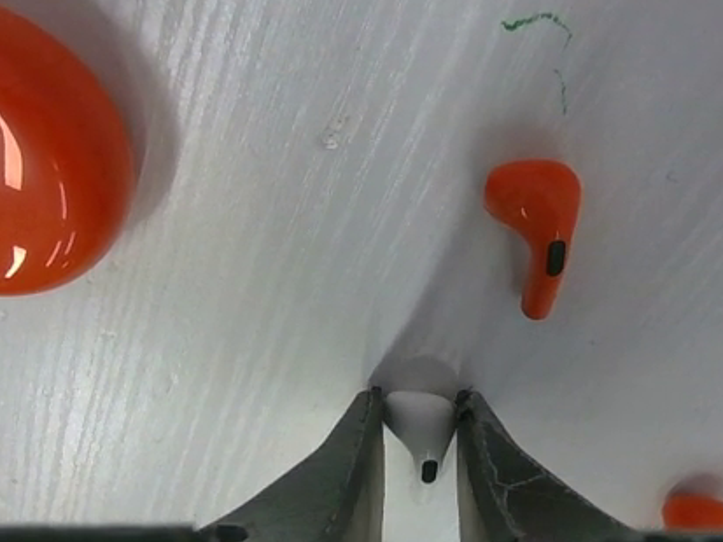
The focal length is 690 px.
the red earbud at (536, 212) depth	11cm
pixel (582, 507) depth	8cm
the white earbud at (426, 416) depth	14cm
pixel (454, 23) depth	11cm
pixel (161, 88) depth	12cm
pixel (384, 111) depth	12cm
